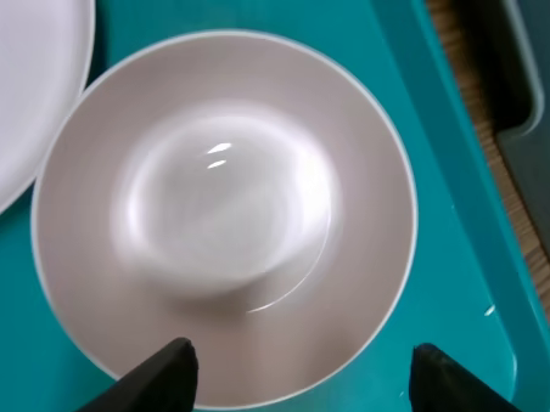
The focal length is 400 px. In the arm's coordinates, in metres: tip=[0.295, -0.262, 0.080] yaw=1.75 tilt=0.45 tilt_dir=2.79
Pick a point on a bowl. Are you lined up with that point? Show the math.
Bowl: at (224, 224)
Spot straight below the gripper: (259, 285)
Gap right in the picture ≈ -0.015 m
Gap up in the picture ≈ 0.026 m
Picture right, in the arm's axes = (cos(yaw), sin(yaw)) = (cos(1.75), sin(1.75)) = (-0.178, 0.984)
Picture up, in the arm's axes = (-sin(yaw), cos(yaw)) = (-0.984, -0.178)
Move = gap right × picture right + gap up × picture up = -0.015 × (-0.178, 0.984) + 0.026 × (-0.984, -0.178) = (-0.023, -0.019) m
Goal = tip + move = (0.295, -0.262) + (-0.023, -0.019) = (0.272, -0.281) m
Length of the move = √((-0.023)² + (-0.019)²) = 0.030 m
Lined up (within 0.02 m)? 0.030 ≥ 0.02, so no
